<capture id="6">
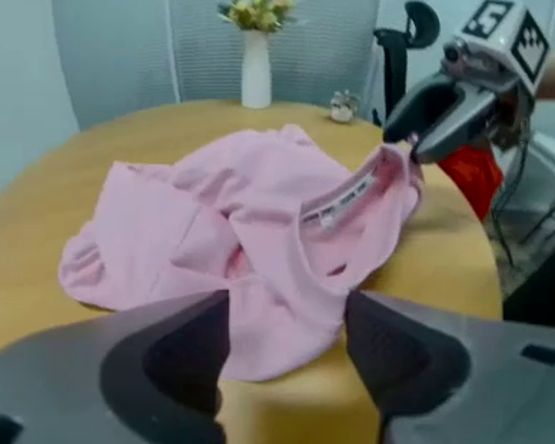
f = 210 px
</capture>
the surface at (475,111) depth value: 5.0 inches
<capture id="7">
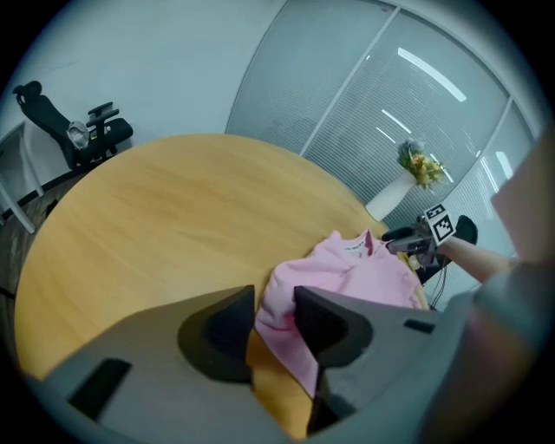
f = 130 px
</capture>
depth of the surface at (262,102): 40.7 inches
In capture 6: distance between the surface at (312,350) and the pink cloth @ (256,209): 5.3 inches
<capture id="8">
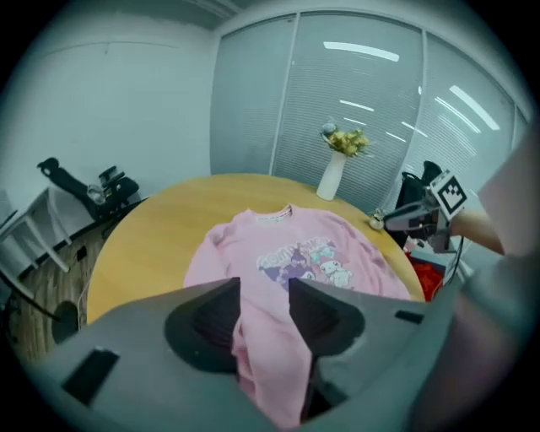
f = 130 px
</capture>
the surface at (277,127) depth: 42.2 inches
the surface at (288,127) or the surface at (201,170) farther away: the surface at (201,170)
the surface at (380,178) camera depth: 31.1 inches
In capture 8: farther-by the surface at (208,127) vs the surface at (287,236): 46.7 inches
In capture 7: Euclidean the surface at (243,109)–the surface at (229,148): 56.9 inches
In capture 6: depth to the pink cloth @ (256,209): 8.5 inches
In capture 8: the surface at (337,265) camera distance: 10.4 inches
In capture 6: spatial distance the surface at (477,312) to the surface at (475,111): 8.0 inches
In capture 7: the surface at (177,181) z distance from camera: 5.9 inches
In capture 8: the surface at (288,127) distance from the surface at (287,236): 43.9 inches
